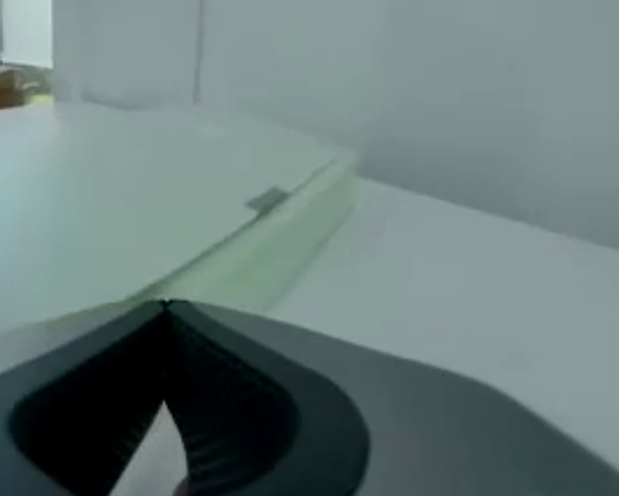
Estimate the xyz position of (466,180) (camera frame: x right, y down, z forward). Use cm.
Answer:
(22.0, -8.2, 50.4)

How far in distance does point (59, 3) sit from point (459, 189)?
80.1cm

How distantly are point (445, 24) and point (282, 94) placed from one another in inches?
9.69

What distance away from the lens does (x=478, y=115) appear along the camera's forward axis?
45.8cm

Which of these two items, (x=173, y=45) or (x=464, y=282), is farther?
(x=173, y=45)

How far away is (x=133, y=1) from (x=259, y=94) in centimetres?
29.9

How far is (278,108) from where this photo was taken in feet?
1.67

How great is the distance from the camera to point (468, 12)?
39.6 centimetres

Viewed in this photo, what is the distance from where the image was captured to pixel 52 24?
47.9 cm

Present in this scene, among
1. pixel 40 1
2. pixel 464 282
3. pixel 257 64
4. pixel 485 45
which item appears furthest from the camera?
pixel 40 1

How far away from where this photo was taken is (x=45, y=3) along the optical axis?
2.563 feet

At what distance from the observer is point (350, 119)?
0.50 m

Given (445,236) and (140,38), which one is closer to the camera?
(445,236)

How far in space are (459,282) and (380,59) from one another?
305 millimetres

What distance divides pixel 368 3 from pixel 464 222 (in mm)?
296

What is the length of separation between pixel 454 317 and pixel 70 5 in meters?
0.78

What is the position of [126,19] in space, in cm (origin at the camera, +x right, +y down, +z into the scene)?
(-30.9, -40.3, 47.5)

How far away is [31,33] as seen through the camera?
33.80 inches

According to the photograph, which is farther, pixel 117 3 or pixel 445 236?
pixel 117 3

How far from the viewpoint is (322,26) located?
438mm

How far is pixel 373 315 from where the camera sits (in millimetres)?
265

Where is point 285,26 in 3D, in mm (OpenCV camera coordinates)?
(-17, -312, 447)

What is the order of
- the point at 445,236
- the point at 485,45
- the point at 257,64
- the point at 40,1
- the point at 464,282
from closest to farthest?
the point at 464,282, the point at 445,236, the point at 485,45, the point at 257,64, the point at 40,1
